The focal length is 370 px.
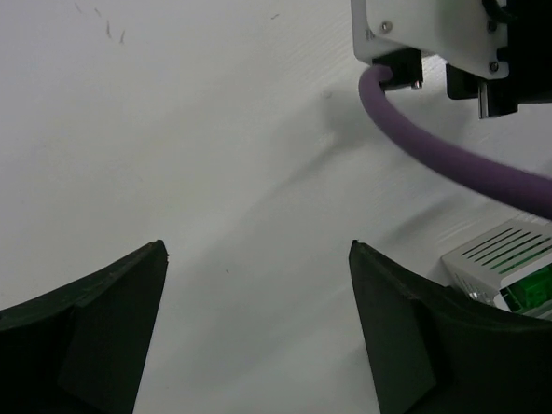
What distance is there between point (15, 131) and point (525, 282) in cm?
52.1

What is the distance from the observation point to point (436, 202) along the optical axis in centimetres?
34.7

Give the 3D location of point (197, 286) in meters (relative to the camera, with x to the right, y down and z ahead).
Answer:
(-0.082, 0.083, 0.380)

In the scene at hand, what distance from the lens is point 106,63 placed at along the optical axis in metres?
0.369

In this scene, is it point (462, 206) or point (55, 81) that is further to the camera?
point (55, 81)

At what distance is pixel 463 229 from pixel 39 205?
0.438 m

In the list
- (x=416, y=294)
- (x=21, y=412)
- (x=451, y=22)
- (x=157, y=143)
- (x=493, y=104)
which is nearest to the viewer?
(x=21, y=412)

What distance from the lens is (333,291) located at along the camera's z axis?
365 millimetres

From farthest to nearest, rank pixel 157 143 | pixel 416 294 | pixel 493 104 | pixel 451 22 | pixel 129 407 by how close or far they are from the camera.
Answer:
pixel 157 143
pixel 493 104
pixel 451 22
pixel 129 407
pixel 416 294

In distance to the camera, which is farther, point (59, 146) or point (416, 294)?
point (59, 146)

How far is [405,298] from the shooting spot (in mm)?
87

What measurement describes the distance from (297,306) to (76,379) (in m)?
0.302

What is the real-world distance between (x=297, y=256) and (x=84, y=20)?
32.5cm

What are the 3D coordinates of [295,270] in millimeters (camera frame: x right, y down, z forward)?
(19, 64, 367)

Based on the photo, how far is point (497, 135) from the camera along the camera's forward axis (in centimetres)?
33.6

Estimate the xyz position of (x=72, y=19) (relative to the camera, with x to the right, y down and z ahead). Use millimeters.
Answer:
(-210, -193, 369)

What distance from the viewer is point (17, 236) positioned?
1.304ft

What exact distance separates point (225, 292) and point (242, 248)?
0.050 m

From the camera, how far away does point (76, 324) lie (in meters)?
0.082

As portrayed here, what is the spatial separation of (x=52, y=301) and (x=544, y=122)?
39.7cm

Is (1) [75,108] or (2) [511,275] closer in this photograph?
(2) [511,275]

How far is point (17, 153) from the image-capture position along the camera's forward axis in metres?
0.389

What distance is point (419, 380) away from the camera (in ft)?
0.261
